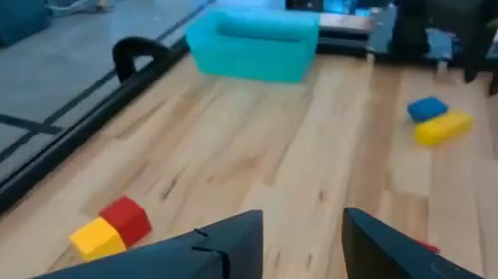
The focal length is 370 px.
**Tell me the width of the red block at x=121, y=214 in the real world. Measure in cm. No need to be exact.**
3

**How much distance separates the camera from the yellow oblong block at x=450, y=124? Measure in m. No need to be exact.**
0.43

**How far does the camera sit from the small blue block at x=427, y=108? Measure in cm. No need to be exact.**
45

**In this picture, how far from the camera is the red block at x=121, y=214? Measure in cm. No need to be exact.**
33

